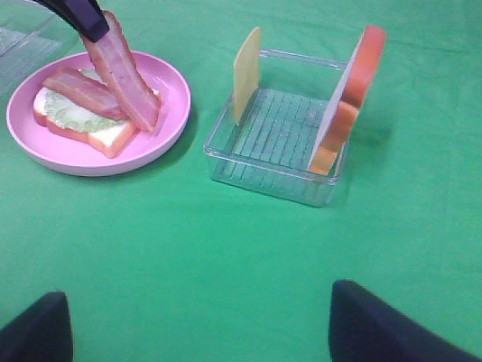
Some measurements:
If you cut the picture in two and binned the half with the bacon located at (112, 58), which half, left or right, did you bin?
left
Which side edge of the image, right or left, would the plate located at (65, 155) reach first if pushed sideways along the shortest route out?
left
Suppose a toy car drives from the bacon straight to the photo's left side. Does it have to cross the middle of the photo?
no
